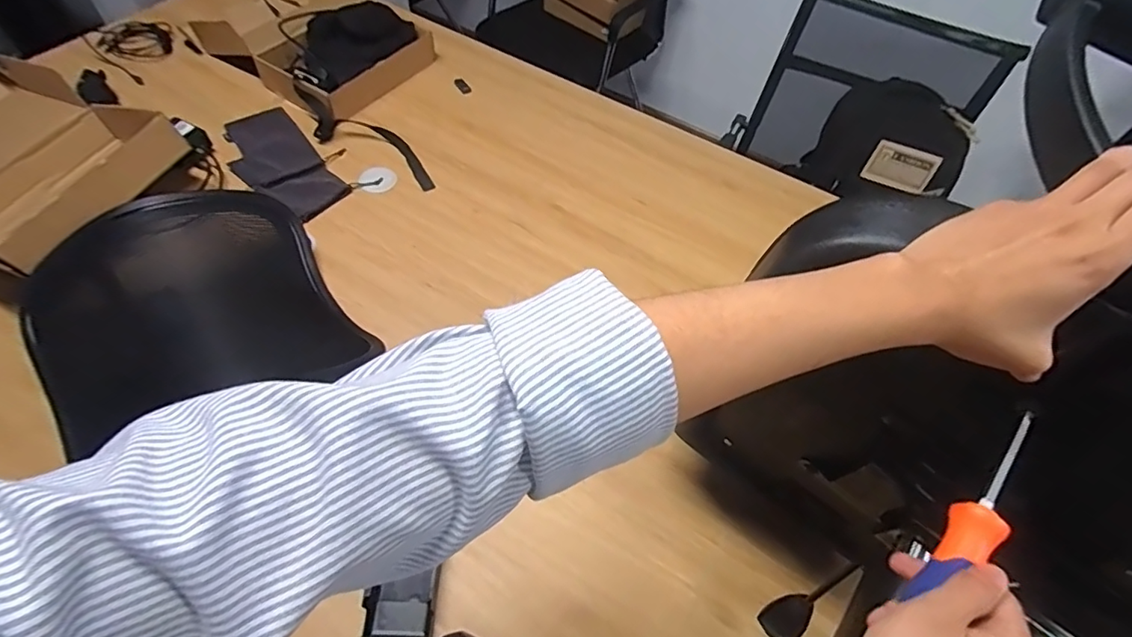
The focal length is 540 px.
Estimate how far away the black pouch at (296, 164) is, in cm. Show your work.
Edge pixels: (239, 118), (322, 212)
Actual size ≈ 22.9 cm
Size in the image = √((322 − 239)² + (212 − 118)²) = 125 px
Depth = focal length × actual size / size in the image = 540 × 22.9 / 125 = 98.9 cm
